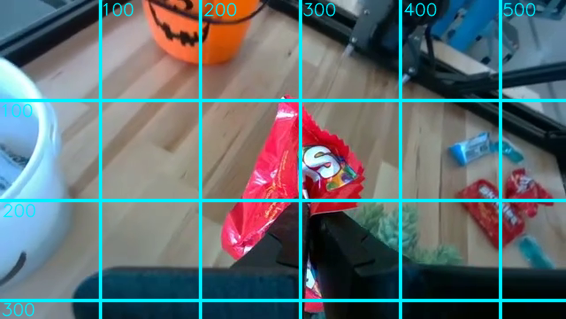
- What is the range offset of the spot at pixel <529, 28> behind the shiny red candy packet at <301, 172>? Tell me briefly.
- It's 3102 mm farther away.
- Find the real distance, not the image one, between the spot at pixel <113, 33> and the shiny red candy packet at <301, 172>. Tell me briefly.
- About 375 mm, straight-line.
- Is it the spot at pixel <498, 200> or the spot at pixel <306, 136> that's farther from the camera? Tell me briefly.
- I'd go with the spot at pixel <498, 200>.
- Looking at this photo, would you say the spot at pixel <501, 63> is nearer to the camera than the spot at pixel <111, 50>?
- No.
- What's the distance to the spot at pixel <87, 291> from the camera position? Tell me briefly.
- 34 mm from the camera.
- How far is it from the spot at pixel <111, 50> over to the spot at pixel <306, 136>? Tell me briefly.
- approx 339 mm
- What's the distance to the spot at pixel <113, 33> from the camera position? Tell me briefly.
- Somewhere near 358 mm.
